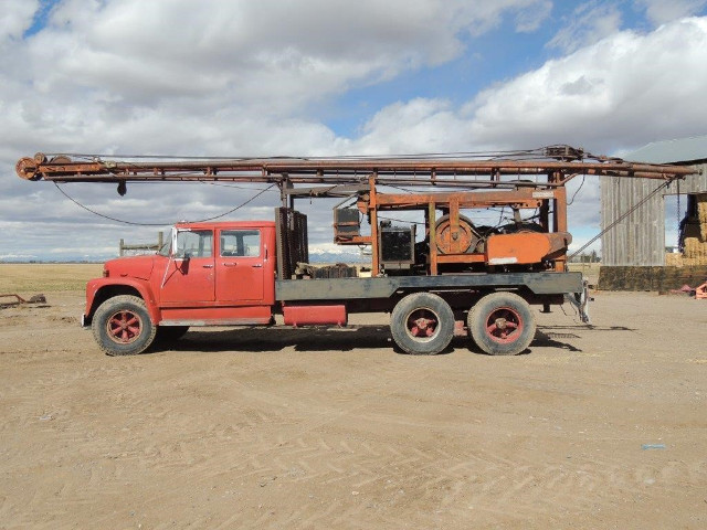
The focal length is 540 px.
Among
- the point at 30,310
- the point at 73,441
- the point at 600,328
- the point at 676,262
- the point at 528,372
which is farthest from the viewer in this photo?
the point at 676,262

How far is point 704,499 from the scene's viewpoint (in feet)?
12.6

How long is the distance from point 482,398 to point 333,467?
270cm

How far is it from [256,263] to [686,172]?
28.1ft

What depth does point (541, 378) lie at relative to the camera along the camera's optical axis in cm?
760

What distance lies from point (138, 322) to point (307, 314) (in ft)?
10.1

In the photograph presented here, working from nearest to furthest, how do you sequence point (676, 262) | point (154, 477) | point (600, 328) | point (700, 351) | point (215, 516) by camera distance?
point (215, 516), point (154, 477), point (700, 351), point (600, 328), point (676, 262)

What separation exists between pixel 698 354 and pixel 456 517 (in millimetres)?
7425

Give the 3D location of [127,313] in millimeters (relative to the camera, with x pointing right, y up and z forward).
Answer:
(-4091, -870, 9852)

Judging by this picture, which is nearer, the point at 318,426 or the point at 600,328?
the point at 318,426

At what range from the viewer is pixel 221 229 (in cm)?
975

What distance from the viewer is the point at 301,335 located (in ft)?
39.9

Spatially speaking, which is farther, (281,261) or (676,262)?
(676,262)

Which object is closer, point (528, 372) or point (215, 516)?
point (215, 516)

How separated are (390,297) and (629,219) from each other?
18.8 m

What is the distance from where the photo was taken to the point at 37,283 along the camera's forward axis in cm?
3997

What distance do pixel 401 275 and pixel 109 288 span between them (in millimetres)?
5393

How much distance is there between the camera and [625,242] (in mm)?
24484

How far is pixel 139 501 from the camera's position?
13.1ft

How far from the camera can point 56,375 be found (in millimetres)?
8148

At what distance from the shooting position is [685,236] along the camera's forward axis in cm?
2444

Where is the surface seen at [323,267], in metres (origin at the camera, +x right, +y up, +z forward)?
(-0.58, -0.05, 10.36)

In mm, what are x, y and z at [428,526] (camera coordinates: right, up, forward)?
(487, -1705, 3551)
